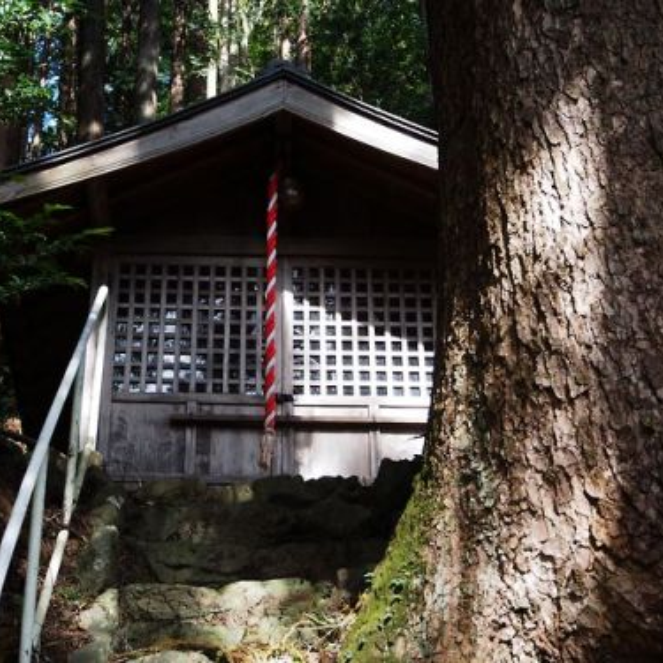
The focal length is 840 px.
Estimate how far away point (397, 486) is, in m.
4.684
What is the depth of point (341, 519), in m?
4.455
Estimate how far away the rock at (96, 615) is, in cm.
347.3
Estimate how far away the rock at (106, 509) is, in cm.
444.1
